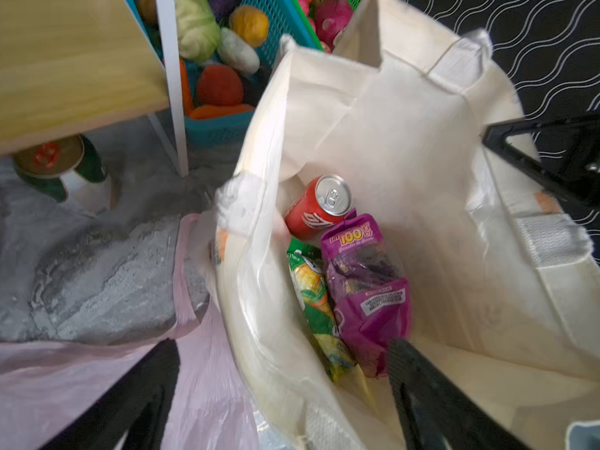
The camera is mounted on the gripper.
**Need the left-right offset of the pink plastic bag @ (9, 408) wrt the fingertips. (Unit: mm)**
274 mm left

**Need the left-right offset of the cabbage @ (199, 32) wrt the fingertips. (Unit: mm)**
121 mm left

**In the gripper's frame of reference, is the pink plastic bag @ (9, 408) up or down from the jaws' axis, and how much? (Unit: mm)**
192 mm down

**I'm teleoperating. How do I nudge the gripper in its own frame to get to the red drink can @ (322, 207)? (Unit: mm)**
51 mm right; 53 mm down; 228 mm forward

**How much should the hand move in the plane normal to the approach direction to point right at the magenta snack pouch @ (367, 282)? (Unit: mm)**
98 mm right; 111 mm down

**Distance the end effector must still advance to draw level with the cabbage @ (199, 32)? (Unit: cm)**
38.7 cm

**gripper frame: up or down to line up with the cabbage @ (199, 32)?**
up

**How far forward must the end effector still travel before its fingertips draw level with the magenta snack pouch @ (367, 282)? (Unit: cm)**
16.2 cm

